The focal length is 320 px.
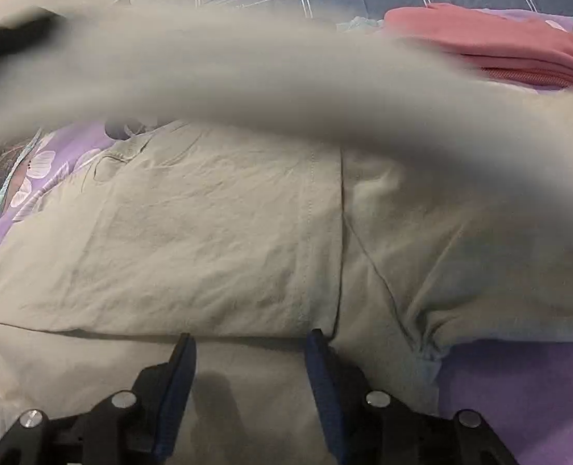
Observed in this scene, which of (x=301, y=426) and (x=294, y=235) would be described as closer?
(x=301, y=426)

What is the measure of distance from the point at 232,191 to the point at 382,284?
0.348 ft

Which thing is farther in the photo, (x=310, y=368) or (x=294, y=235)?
(x=294, y=235)

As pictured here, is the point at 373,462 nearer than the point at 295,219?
Yes

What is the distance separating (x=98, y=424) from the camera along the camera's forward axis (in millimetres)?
56

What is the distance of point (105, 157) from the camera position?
30.0 cm

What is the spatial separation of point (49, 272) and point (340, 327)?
218mm

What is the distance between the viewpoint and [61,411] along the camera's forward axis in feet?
0.354

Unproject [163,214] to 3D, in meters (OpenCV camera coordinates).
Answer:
(-0.077, -0.012, 0.190)

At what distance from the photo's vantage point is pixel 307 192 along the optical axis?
0.157m

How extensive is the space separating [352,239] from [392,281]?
0.094ft

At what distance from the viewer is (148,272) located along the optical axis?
0.160 metres

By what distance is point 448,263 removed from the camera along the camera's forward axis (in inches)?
3.76

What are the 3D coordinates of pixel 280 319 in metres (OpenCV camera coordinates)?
(-0.002, 0.032, 0.115)

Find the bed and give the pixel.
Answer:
[560, 397]

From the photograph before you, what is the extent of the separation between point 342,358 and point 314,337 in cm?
1.2

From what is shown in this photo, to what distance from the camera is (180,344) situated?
10.0cm

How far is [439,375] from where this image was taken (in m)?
0.081
